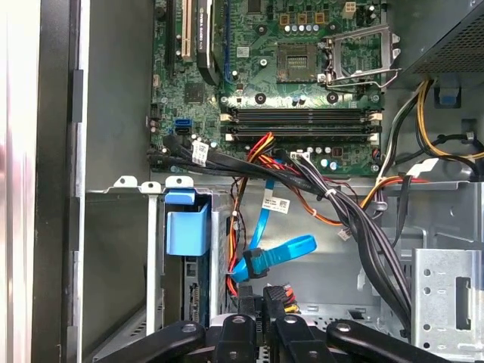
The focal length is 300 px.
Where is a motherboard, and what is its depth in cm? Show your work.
Pixel: (246, 69)
Opposite edges: (153, 77), (381, 89)
Size in pixels = sqrt((381 - 153)^2 + (89 - 77)^2) = 228 px
Real size ≈ 23.9 cm
Depth = focal length * real size / size in pixels = 300 * 23.9 / 228 = 31.4 cm
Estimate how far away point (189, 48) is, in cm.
31.0
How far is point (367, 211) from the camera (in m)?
0.287
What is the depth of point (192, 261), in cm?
18.5
